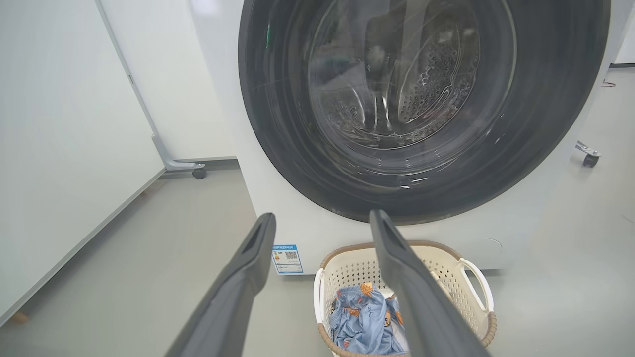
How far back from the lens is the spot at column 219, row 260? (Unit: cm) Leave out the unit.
71.5

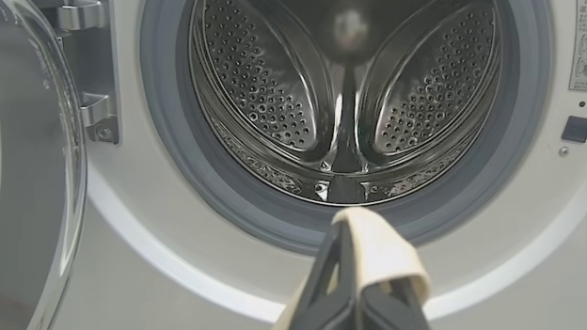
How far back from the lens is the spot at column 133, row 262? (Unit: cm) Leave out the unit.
44.9

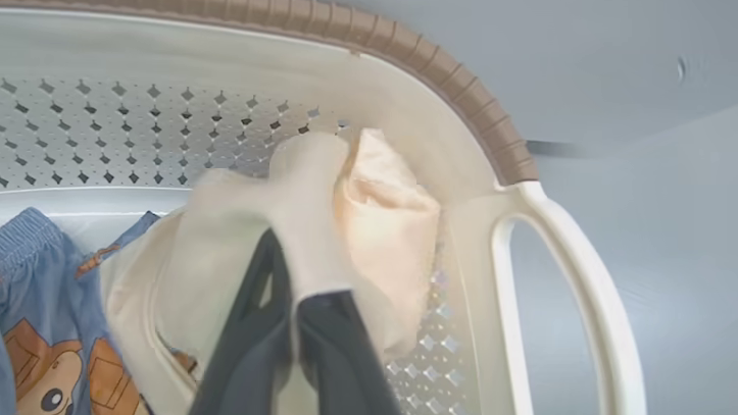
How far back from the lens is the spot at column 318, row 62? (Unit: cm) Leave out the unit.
15.3

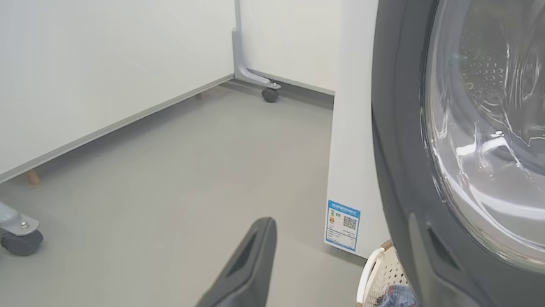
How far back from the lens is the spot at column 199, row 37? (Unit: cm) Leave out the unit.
114.0

